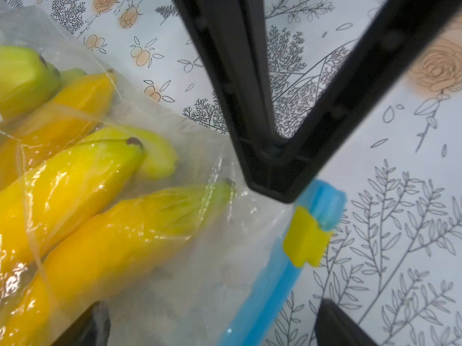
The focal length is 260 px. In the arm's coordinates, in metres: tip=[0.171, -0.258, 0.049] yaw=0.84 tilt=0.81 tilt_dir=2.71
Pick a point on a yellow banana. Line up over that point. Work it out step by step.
Yellow banana: pixel (137, 234)
Going straight down, the gripper lands at: (233, 293)
Gap right in the image ≈ -0.035 m
Gap up in the image ≈ 0.027 m
Image right, in the arm's axes = (cos(yaw), sin(yaw)) = (cos(0.84), sin(0.84)) = (0.667, 0.745)
Image up, in the arm's axes = (-sin(yaw), cos(yaw)) = (-0.745, 0.667)
Move = gap right × image right + gap up × image up = -0.035 × (0.667, 0.745) + 0.027 × (-0.745, 0.667) = (-0.043, -0.008) m
Target = tip + move = (0.171, -0.258) + (-0.043, -0.008) = (0.128, -0.266) m
Distance to move = √((-0.043)² + (-0.008)²) = 0.044 m
Lined up already (within 0.02 m)? 0.044 ≥ 0.02, so no
